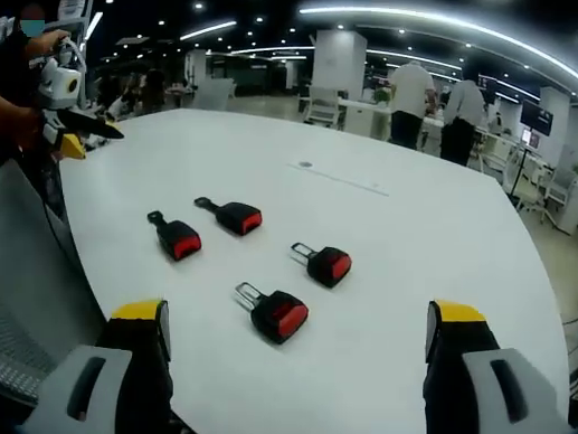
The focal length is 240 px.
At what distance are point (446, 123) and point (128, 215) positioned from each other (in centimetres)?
270.8

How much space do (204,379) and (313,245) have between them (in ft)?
0.839

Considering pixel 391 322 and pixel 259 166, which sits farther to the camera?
pixel 259 166

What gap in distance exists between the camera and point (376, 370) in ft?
0.645

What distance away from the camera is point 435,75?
4.744 m

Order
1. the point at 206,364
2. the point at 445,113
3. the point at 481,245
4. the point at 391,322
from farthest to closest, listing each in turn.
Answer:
the point at 445,113
the point at 481,245
the point at 391,322
the point at 206,364

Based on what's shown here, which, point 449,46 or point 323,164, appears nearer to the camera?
point 323,164

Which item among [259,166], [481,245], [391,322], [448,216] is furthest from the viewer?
[259,166]

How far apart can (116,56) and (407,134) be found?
283.42 inches

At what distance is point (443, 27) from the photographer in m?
2.879

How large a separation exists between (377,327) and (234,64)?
7.299 metres

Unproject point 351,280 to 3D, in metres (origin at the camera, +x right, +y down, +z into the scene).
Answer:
(0.086, 0.088, 0.311)

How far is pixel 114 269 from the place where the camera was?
0.286 meters

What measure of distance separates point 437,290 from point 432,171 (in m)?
0.592

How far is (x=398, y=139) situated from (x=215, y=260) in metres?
2.807

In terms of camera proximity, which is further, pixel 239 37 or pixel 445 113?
pixel 239 37

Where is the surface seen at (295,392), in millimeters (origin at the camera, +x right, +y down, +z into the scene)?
(6, 168, 181)

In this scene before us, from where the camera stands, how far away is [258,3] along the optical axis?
3.695 metres

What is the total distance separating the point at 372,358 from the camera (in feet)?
0.688

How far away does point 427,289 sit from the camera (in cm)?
28.9

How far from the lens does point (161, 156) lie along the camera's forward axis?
730 mm

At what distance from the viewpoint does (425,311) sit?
0.842ft

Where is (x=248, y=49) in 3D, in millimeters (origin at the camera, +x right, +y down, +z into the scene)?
(-1211, -4948, 5686)
